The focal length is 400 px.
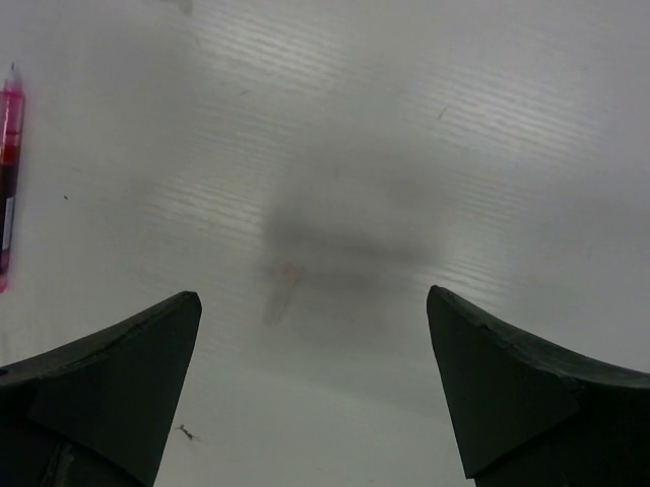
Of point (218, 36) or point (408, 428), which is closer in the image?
point (218, 36)

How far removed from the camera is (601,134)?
0.558ft

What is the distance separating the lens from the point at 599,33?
0.523 ft

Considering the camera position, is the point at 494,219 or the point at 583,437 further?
the point at 494,219

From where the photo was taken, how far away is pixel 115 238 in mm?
209

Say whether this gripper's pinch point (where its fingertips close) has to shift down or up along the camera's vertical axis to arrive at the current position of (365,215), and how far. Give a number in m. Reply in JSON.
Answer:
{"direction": "up", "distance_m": 0.034}

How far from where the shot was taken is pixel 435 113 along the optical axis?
0.174 meters

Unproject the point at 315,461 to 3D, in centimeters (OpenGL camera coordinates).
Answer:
(-0.7, -13.0, -24.1)

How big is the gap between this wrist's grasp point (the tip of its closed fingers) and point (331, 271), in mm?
54

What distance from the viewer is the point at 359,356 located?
0.215m

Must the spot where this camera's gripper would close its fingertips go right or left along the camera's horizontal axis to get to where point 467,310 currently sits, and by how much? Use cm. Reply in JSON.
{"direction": "right", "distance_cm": 4.6}

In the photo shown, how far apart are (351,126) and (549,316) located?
134 mm

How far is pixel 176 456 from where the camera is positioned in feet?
0.825

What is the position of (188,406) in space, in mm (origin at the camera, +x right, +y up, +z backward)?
(-83, -96, -238)

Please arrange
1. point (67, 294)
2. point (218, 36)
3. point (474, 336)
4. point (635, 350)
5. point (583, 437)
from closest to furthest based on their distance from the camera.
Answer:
point (583, 437)
point (474, 336)
point (218, 36)
point (635, 350)
point (67, 294)

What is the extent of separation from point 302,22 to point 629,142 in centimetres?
14.9

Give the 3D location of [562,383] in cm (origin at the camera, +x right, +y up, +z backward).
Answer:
(3.9, -2.3, -6.6)

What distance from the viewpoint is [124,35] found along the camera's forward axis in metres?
0.177

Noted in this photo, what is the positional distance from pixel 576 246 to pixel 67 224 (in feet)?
0.833

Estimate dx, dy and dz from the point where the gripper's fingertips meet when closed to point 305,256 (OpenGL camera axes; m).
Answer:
(-0.006, 0.014, -0.052)

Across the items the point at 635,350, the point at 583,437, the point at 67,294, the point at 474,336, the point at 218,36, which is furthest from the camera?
the point at 67,294

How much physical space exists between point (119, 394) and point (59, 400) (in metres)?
0.022

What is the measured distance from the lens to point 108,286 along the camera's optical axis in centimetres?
21.8

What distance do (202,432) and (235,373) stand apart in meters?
0.051

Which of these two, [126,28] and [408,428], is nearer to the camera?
[126,28]

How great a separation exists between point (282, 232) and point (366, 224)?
41 millimetres

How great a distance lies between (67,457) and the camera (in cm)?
7.4
